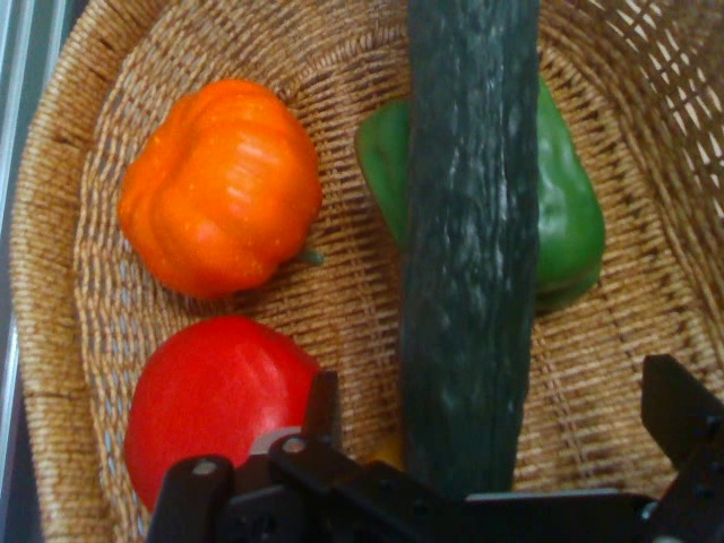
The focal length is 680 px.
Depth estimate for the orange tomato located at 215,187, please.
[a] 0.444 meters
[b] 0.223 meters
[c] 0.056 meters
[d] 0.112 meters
b

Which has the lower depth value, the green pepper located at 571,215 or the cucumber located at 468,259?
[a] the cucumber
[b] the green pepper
a

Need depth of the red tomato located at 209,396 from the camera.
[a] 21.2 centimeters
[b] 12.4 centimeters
a

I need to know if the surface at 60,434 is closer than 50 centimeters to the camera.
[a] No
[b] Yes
b

